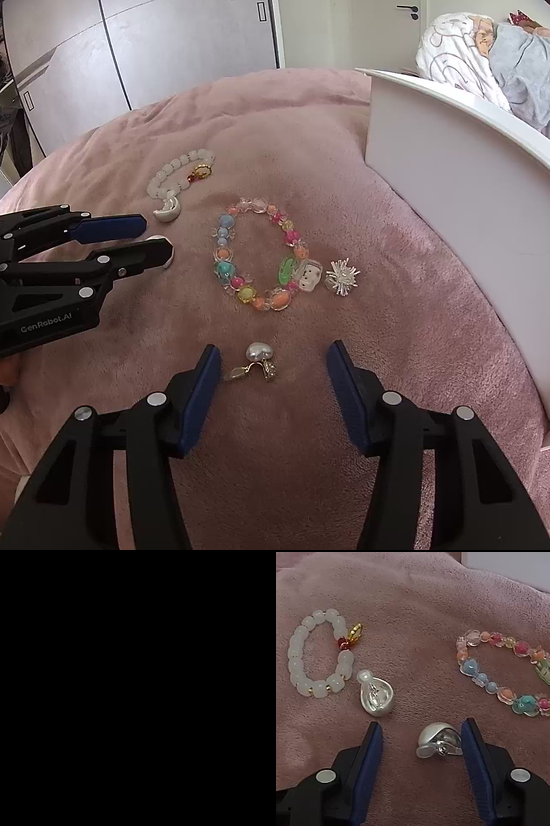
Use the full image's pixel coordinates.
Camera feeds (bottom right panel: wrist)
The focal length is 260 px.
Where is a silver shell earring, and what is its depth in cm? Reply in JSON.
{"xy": [436, 739], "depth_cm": 12.3}
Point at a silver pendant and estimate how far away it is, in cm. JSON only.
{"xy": [376, 695], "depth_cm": 14.0}
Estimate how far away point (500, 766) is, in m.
0.09
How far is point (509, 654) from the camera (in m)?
0.17
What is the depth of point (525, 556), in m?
0.22
